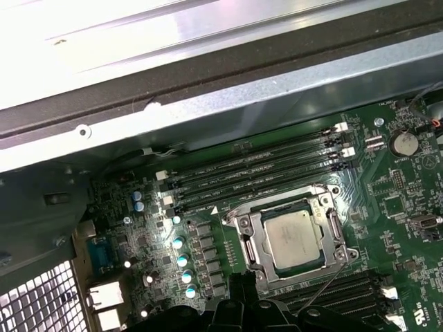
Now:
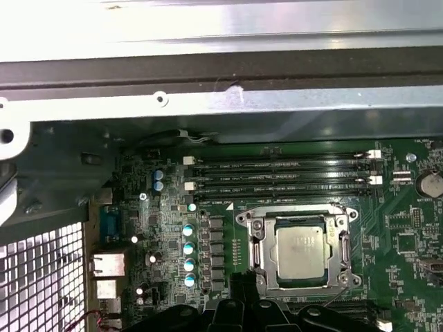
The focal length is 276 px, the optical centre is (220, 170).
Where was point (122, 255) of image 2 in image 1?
[117, 283]
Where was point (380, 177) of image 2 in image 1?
[352, 148]
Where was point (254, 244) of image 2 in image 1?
[245, 241]
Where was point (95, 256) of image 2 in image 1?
[91, 290]
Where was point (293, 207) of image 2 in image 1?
[276, 196]
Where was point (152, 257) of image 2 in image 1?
[149, 277]
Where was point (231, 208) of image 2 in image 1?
[215, 212]
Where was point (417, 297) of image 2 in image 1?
[416, 256]
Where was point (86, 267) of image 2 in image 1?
[83, 303]
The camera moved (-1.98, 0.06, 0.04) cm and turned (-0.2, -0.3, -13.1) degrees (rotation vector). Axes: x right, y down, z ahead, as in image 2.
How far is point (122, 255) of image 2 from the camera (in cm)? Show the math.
In image 1: (117, 283)
Lens distortion: small
Without the rotation = (117, 283) rotated by (0.2, 0.3, 13.1) degrees = (96, 256)
Parallax in x = 96 - 122 = -26 px
Pixels from centre = 96 - 220 = -124 px
Depth = (focal length * move right - pixels from centre * move ahead) / parallax = (276 * (-1.98) - (-124) * 0.04) / (-26) = (-546.48 - (-4.96)) / (-26) = -541.52 / (-26) = 20.8 cm
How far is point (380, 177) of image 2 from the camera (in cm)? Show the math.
In image 1: (352, 148)
Lens distortion: small
Without the rotation = (352, 148) rotated by (0.2, 0.3, 13.1) degrees = (355, 178)
Parallax in x = 355 - 380 = -25 px
Pixels from centre = 355 - 220 = 135 px
Depth = (focal length * move right - pixels from centre * move ahead) / parallax = (276 * (-1.98) - 135 * 0.04) / (-25) = (-546.48 - 5.4) / (-25) = -551.88 / (-25) = 22.1 cm
